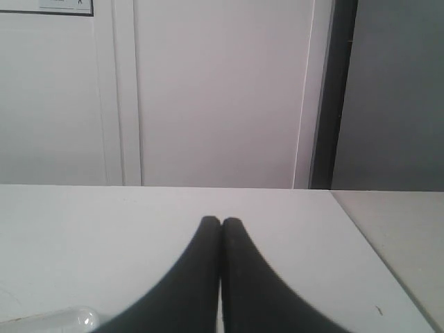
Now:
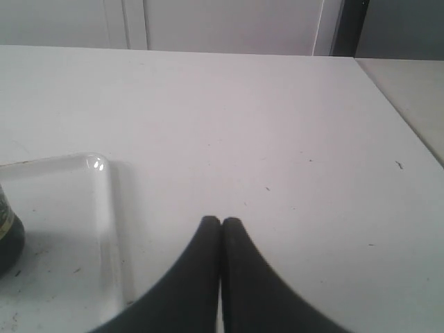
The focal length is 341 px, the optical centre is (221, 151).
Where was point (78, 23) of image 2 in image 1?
[79, 159]
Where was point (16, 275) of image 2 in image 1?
out of view
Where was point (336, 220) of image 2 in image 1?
out of view
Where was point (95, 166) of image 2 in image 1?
[86, 322]
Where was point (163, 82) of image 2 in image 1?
[155, 221]
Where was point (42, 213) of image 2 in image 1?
out of view
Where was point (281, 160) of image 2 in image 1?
hidden
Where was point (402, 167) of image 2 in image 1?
[381, 313]
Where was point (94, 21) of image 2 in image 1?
[93, 157]
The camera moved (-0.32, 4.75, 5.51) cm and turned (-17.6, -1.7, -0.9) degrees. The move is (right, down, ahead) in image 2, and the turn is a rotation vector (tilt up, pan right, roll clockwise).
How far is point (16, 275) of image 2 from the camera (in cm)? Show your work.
Same point in image 1: out of view, so can't triangulate
Depth: about 28.0 cm
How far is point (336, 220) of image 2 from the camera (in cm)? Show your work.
Same point in image 1: out of view, so can't triangulate
Depth: about 34.0 cm
